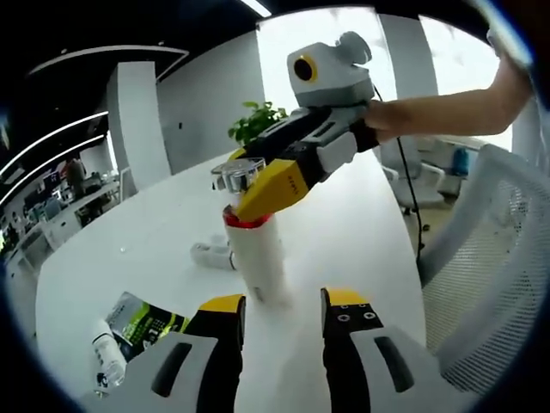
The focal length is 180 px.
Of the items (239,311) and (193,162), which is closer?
(239,311)

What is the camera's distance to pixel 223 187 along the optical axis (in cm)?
13.4

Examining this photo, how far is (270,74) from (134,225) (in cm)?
253.8

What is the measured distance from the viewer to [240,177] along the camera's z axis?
127mm

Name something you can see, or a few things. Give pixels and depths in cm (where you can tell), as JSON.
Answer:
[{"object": "potted plant", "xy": [258, 120], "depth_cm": 91.9}, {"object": "white table", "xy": [137, 232], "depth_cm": 40.2}, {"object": "cap", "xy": [241, 175], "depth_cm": 12.6}, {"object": "small white bottle", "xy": [211, 255], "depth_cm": 25.8}, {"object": "white mesh chair", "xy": [490, 258]}]

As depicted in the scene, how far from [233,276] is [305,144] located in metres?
0.211

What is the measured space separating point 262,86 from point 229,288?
267.8 centimetres

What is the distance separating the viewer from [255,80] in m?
2.161

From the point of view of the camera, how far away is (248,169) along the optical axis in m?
0.128

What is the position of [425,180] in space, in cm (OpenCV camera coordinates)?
(145.1, -26.4, 135.7)

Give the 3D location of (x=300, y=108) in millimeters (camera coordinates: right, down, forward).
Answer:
(24, -112, 186)

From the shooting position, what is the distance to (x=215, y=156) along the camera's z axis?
2907 mm

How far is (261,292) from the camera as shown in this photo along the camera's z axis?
17.7 cm

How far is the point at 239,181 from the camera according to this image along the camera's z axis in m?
0.128

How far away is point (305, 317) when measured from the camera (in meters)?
0.178

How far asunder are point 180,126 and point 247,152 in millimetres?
3508

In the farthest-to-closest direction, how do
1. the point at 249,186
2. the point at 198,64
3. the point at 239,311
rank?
1. the point at 198,64
2. the point at 249,186
3. the point at 239,311

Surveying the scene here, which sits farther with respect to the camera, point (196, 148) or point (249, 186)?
point (196, 148)
